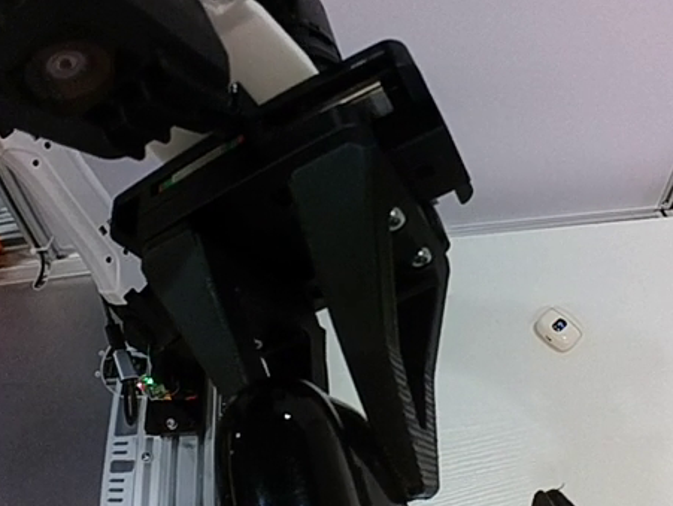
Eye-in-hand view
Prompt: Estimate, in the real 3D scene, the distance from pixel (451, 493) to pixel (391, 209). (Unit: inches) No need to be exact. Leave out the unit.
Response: 17

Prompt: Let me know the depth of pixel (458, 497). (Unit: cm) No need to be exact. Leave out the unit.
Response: 44

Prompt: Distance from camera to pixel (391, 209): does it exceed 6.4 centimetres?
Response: yes

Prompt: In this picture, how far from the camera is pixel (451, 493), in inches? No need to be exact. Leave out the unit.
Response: 18

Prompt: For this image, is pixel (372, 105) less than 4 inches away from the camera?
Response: no

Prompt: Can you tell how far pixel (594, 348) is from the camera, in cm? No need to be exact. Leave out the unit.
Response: 54

